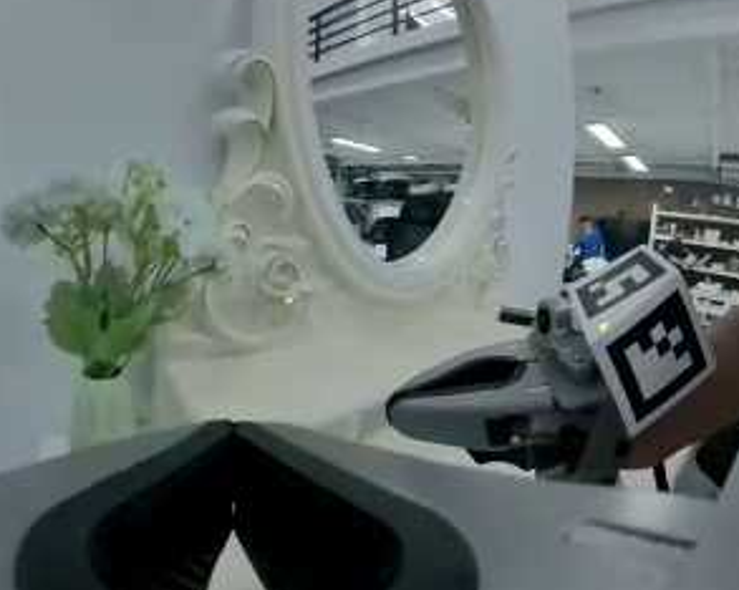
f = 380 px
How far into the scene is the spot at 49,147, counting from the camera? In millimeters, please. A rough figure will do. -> 255 mm or so.
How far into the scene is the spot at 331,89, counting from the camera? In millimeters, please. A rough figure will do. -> 488 mm or so.
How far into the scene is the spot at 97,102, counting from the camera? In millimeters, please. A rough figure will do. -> 277 mm or so.
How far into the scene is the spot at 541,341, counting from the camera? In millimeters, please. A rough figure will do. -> 274 mm or so.
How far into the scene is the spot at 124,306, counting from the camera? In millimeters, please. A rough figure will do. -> 224 mm or so.
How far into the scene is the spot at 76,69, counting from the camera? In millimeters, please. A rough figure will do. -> 252 mm or so.
